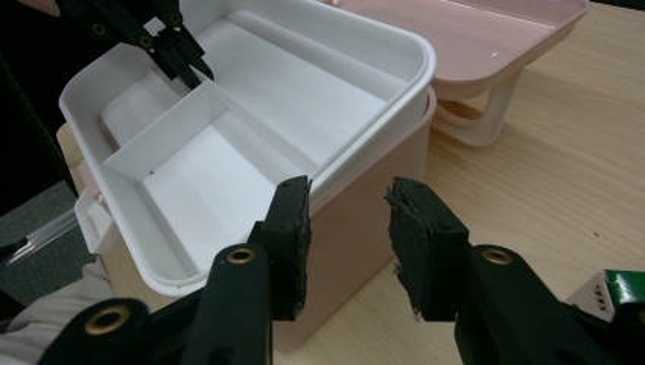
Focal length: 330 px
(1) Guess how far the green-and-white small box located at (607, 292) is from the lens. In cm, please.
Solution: 14.3
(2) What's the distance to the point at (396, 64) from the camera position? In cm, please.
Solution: 17.5
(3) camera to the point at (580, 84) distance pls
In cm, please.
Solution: 32.0
